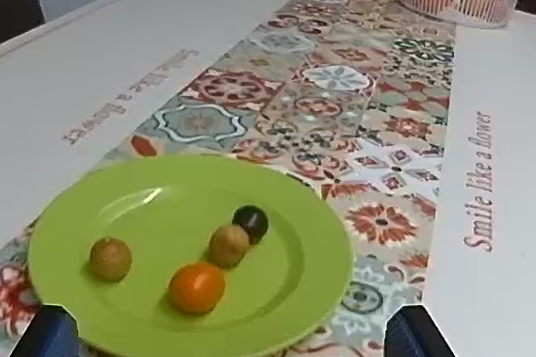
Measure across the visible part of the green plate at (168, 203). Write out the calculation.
Real size: about 21.3 cm
Edges: (29, 261), (351, 261)
Size in the image = 351 - 29 = 322 px
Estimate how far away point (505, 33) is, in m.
0.952
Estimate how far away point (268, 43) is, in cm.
79.1
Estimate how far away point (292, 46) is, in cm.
78.8
